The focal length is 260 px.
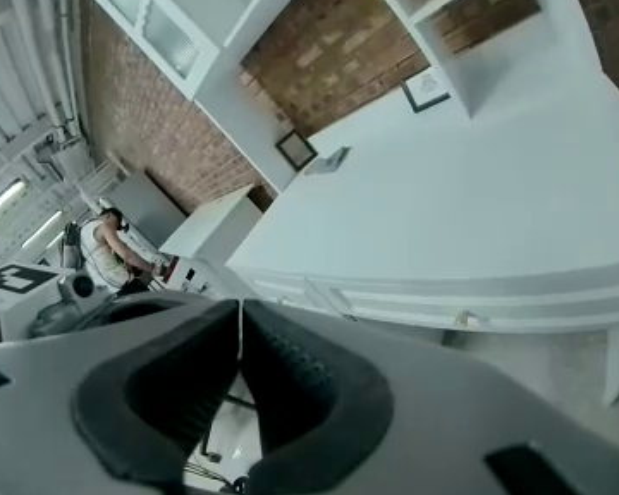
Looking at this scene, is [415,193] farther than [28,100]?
No

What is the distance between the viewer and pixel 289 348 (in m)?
0.085

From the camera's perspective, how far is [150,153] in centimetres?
205.9

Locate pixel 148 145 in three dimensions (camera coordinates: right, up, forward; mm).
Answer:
(-1444, 883, 1928)

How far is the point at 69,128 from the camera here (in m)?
2.048

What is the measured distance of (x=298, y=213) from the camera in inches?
31.62

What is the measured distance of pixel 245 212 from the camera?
1.578 metres

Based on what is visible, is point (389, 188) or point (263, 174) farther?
point (263, 174)

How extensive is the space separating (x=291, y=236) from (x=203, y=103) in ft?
1.969

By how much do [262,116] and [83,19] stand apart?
1.718 m

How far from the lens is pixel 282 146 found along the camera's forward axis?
1.022 metres

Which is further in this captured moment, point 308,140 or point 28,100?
point 28,100

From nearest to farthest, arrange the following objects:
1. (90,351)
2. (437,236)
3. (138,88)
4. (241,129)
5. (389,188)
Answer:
(90,351)
(437,236)
(389,188)
(241,129)
(138,88)

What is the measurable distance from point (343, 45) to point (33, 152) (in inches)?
163.92

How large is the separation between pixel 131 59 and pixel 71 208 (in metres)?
4.322

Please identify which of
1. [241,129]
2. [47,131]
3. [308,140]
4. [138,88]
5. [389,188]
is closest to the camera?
[389,188]

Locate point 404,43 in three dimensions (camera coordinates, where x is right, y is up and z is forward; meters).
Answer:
(0.325, 0.586, 0.639)

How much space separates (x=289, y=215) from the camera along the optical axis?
2.729 feet

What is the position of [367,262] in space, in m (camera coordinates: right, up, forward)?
(0.103, -0.027, 0.484)

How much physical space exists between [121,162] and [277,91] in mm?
2885

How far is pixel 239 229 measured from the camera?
1551 millimetres

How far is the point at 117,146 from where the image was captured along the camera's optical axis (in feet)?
7.696

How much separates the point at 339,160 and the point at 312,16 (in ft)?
1.654
